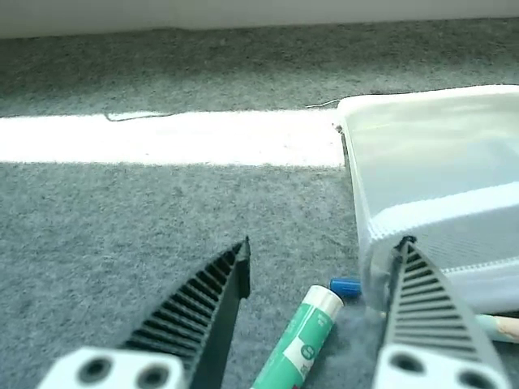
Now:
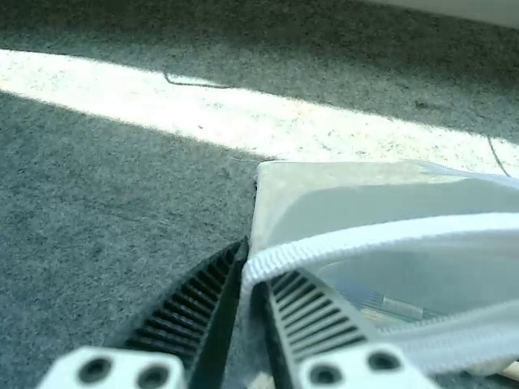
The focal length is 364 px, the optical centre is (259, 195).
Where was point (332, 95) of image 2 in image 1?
[284, 101]
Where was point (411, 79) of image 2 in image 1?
[360, 74]
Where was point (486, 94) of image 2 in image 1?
[440, 72]
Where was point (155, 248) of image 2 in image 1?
[99, 287]
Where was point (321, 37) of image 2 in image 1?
[262, 58]
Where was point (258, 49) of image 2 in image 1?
[201, 78]
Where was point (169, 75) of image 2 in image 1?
[109, 115]
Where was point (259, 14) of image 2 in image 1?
[197, 52]
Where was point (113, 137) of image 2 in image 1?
[48, 181]
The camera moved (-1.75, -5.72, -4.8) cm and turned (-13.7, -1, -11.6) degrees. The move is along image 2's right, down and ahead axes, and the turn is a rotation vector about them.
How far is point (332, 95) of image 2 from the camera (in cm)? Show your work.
Match in image 1: (284, 101)
Lens distortion: small
With the camera's turn undone = (284, 101) rotated by (13.7, 1, 11.6) degrees = (323, 9)
Shift in y = 9 - 95 = -86 px
Pixels from centre = 9 - 195 = -186 px
Depth = (focal length · move down - pixels from centre · move ahead) / shift = (364 · (-5.72) - (-186) · (-4.8)) / (-86) = (-2082.08 - 892.8) / (-86) = -2974.88 / (-86) = 34.6 cm
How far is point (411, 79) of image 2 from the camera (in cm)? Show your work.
Match in image 1: (360, 74)
Lens distortion: small
With the camera's turn undone = (360, 74) rotated by (13.7, 1, 11.6) degrees = (413, -6)
Shift in y = -6 - 79 = -85 px
Pixels from centre = -6 - 195 = -201 px
Depth = (focal length · move down - pixels from centre · move ahead) / shift = (364 · (-5.72) - (-201) · (-4.8)) / (-85) = (-2082.08 - 964.8) / (-85) = -3046.88 / (-85) = 35.8 cm
